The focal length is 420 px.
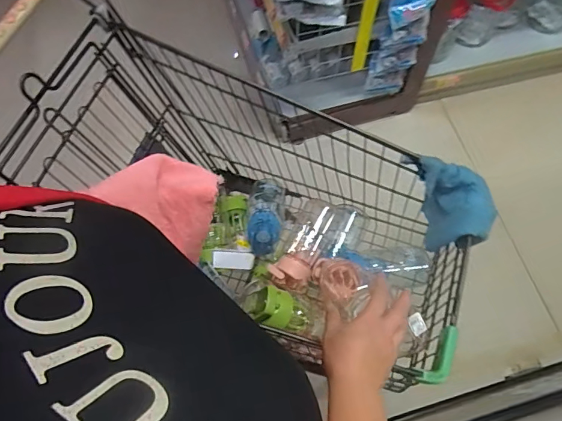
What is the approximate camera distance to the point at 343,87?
1578mm

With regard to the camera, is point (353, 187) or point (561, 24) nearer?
point (353, 187)

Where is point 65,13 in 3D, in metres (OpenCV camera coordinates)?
(-0.369, -0.336, 0.714)

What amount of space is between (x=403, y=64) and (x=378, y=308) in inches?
44.52

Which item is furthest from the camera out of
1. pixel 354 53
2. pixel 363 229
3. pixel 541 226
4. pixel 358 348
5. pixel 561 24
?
pixel 561 24

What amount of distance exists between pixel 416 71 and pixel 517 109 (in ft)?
1.90

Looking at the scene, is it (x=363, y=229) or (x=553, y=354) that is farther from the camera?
(x=553, y=354)

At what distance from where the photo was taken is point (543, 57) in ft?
5.82

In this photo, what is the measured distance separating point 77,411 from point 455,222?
628 mm

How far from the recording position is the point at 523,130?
1.78m

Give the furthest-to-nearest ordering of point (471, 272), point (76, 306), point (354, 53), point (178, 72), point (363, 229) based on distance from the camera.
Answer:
point (354, 53) → point (471, 272) → point (363, 229) → point (178, 72) → point (76, 306)

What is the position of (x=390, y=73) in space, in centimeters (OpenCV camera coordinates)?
(37.3, -46.7, 146.5)

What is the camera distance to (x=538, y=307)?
1.24 meters

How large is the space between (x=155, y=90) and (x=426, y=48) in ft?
3.28

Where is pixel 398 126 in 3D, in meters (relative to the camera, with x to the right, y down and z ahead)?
(0.468, -0.337, 1.722)

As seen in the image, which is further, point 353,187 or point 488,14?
point 488,14

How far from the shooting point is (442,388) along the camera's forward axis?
131.3 cm

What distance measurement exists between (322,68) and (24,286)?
1.42m

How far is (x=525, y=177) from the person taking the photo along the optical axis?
5.591ft

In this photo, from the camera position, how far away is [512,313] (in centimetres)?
125.8

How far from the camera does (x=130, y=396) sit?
198mm

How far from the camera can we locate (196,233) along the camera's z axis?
52.6cm

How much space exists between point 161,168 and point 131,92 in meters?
0.37
